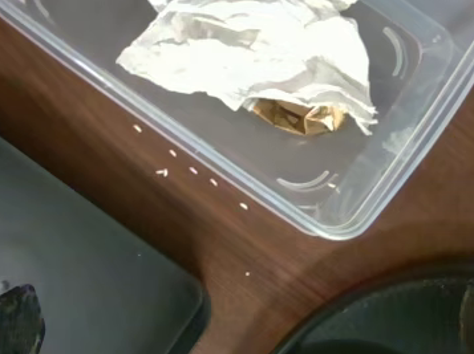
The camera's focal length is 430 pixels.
how much up/down does the arm need to go, in the end effector's frame, to face the white tissue straight on
Up by 0.5 inches

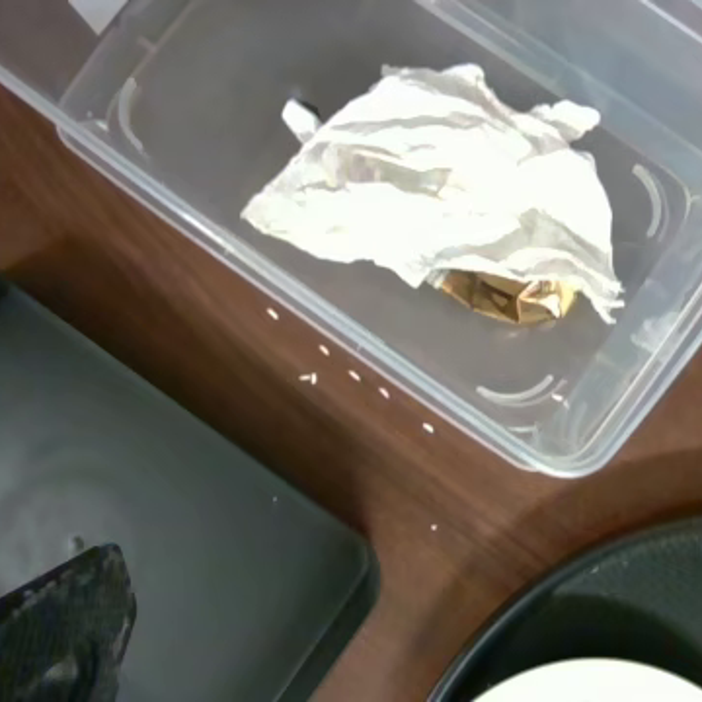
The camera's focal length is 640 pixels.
how much up/down does the arm need to go, in the end effector's frame, to face the white tissue straight on
Up by 0.5 inches

